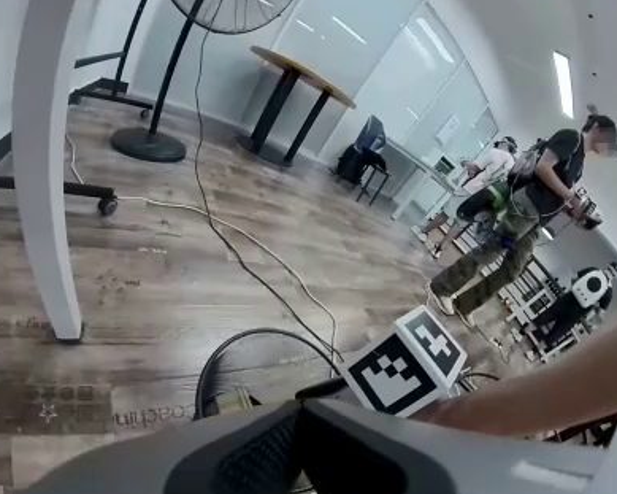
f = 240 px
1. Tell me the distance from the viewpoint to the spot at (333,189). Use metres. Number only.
2.374
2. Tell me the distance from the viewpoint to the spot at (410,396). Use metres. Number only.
0.150
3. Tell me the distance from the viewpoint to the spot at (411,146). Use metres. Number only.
3.535
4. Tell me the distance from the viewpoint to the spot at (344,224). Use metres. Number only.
1.757
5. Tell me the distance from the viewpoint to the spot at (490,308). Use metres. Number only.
2.762
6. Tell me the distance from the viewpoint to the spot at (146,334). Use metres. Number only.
0.477
